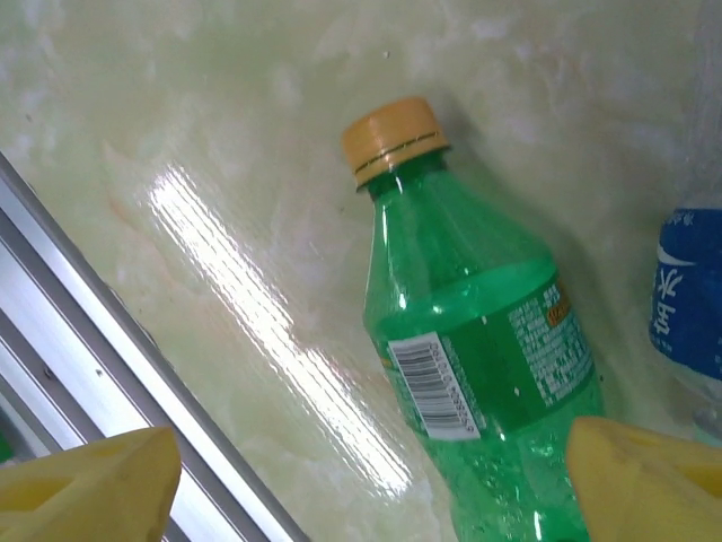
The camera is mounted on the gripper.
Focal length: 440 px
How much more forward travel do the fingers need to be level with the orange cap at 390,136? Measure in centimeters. 6.0 cm
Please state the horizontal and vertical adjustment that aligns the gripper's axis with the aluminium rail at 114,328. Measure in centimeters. 10.7 cm left, 2.6 cm down
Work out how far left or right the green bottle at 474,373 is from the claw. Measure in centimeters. 2.7 cm right
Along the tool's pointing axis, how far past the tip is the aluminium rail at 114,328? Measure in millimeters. 87 mm
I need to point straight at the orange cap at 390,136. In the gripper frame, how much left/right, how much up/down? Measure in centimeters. 0.6 cm right, 5.5 cm up
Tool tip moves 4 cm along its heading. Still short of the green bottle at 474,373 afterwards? no
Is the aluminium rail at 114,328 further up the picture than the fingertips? yes
